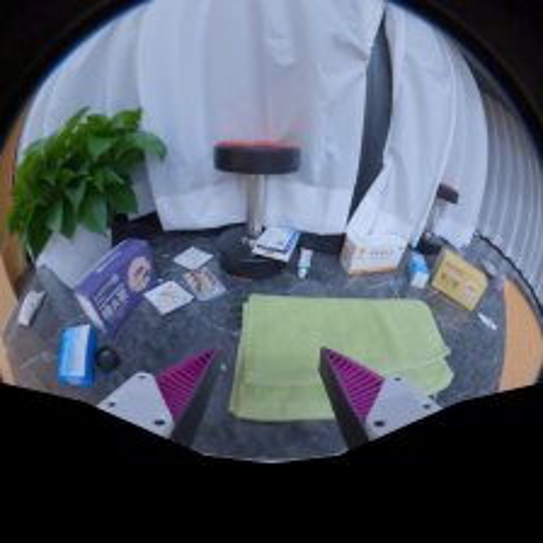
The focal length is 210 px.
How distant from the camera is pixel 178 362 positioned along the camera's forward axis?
0.267 m

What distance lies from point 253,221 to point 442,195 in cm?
61.2

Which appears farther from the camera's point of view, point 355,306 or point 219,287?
point 219,287

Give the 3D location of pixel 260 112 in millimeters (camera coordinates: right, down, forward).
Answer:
(-22, -315, 336)

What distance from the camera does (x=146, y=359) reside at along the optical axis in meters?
0.259

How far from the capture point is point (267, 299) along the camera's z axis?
0.365m

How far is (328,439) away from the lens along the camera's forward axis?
0.189m

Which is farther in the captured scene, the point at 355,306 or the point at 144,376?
the point at 355,306

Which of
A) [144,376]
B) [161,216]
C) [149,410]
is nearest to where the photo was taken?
[149,410]

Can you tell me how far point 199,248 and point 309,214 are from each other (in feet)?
0.922

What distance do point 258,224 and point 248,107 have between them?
0.251m

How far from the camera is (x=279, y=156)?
0.301 metres

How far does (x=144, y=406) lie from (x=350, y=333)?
310 millimetres

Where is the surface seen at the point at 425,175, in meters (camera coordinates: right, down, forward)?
(0.386, -0.239, 0.384)

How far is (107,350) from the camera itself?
0.799 ft

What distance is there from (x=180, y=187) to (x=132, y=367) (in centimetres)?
37.5

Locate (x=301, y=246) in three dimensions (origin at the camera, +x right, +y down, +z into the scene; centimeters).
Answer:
(7.7, -6.4, 54.0)

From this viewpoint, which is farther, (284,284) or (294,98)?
(284,284)

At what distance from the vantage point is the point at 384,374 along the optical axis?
249 mm

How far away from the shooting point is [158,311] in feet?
1.117

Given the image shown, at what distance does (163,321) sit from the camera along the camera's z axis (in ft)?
1.067

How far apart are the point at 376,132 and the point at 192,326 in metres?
0.550

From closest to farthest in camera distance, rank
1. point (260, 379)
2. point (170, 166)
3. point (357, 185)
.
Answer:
point (260, 379)
point (170, 166)
point (357, 185)
